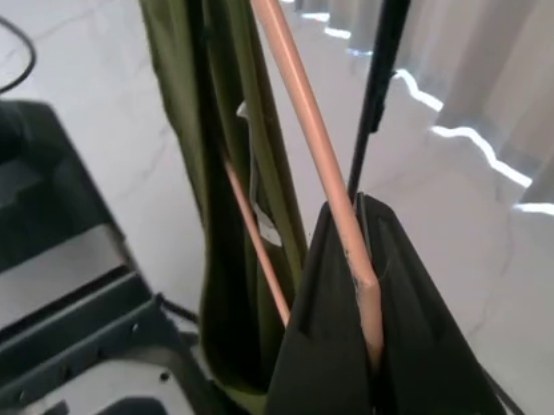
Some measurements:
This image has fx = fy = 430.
> What is the true 3D distance from the spot at column 517, row 245 to the spot at column 5, row 405? Answer in a sentence.
My estimate is 1.29 m.
> What is the true 3D distance from the spot at column 49, row 181 to the spot at column 356, row 88? Answer in a sentence.
My estimate is 1.42 m.
> What is the true 3D distance from the spot at column 488, row 137 to the spot at column 537, row 225? Answer in a sentence.
My estimate is 0.35 m.
> Work out which of the spot at column 517, row 245 and the spot at column 49, row 181 is closer to the camera. Tell me briefly.
The spot at column 49, row 181, it seems.
> Could you figure out which of the spot at column 5, row 405 and the spot at column 488, row 137 is farther away? Answer in a sentence.
I think the spot at column 488, row 137.
> At what distance from the camera does the spot at column 356, row 88 appear? Tell me briefly.
Maybe 1.68 m.
